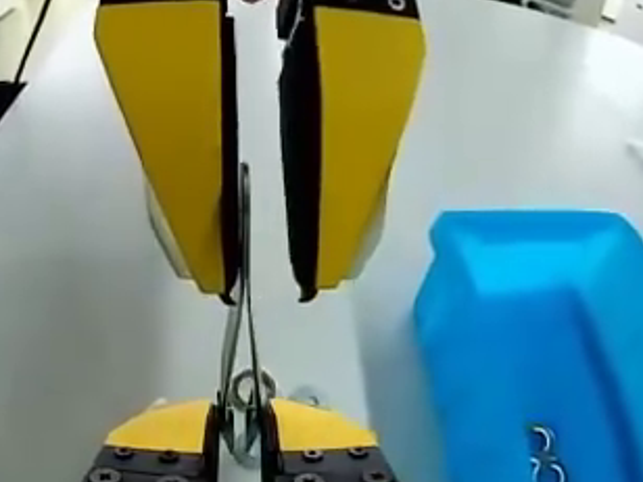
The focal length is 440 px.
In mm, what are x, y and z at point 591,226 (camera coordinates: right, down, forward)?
(136, -4, 190)

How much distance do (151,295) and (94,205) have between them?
0.07 m

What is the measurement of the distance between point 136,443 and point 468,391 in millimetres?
109

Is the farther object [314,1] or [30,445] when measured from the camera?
[30,445]

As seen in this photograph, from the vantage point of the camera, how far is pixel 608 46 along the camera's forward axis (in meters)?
0.65

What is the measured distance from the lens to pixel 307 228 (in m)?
0.07

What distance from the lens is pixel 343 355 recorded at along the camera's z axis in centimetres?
18.2

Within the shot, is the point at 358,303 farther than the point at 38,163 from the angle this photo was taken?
No

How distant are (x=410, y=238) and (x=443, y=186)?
0.06 meters

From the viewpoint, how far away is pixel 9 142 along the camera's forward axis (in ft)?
0.80

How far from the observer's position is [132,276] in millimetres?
191

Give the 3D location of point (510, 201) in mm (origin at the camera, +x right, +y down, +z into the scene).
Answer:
(125, -23, 270)

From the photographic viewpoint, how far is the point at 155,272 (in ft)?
0.64

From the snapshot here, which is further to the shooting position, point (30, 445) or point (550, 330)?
point (550, 330)

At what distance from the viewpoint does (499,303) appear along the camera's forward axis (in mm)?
206

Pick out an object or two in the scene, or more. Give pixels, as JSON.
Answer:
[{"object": "tweezers", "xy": [239, 347]}]

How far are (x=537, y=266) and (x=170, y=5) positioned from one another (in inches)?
7.79

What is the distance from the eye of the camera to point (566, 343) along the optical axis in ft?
0.65
